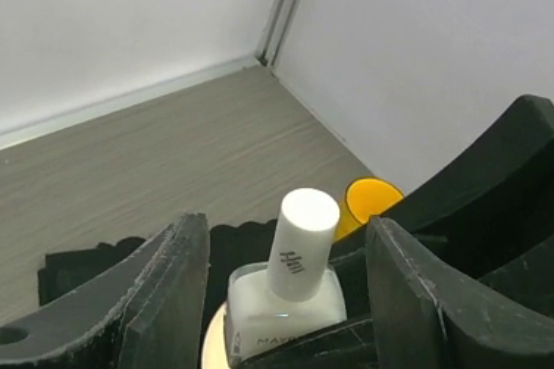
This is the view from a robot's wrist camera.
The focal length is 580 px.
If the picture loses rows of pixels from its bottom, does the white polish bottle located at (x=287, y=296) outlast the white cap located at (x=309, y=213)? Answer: no
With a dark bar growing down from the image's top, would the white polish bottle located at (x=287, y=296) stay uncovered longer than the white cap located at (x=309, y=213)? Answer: yes
